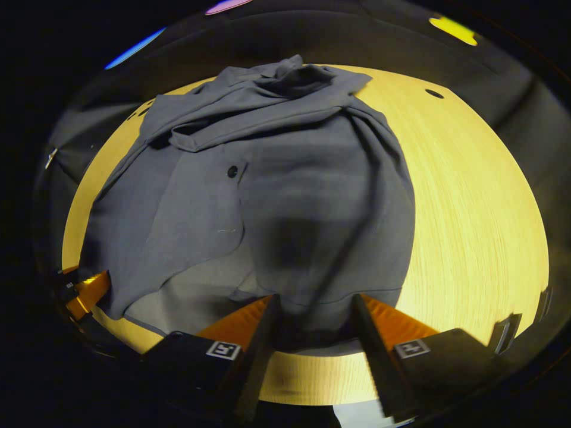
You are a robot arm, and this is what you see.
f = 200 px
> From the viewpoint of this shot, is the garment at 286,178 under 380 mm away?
yep
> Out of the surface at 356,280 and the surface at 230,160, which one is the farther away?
the surface at 230,160
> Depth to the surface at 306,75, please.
194 mm
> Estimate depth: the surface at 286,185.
172 mm
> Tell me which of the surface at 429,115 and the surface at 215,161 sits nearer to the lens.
the surface at 215,161
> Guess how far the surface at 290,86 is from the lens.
220 mm
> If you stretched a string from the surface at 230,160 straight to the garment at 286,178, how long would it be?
73 mm
